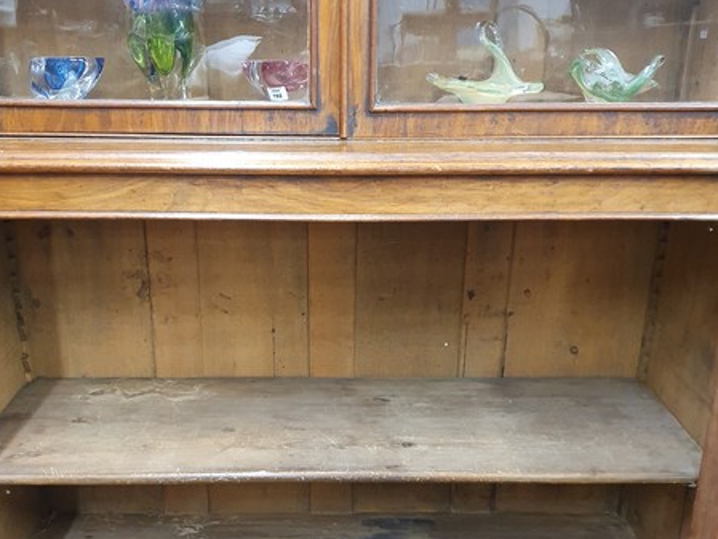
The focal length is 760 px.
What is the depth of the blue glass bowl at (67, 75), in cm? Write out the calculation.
Opposite edges: (29, 70), (103, 70)
Physical size ≈ 9.9 cm
Apparent size = 103 - 29 = 74 px
Depth = focal length * physical size / apparent size = 760 * 9.9 / 74 = 101.7 cm
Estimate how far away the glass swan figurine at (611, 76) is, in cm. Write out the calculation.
Opposite edges: (570, 74), (658, 84)
Physical size ≈ 11.9 cm
Apparent size = sqrt((658 - 570)^2 + (84 - 74)^2) = 89 px
Depth = focal length * physical size / apparent size = 760 * 11.9 / 89 = 101.6 cm
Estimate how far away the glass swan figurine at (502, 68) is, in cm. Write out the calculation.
Opposite edges: (477, 25), (542, 91)
Physical size ≈ 12.4 cm
Apparent size = sqrt((542 - 477)^2 + (91 - 25)^2) = 93 px
Depth = focal length * physical size / apparent size = 760 * 12.4 / 93 = 101.3 cm
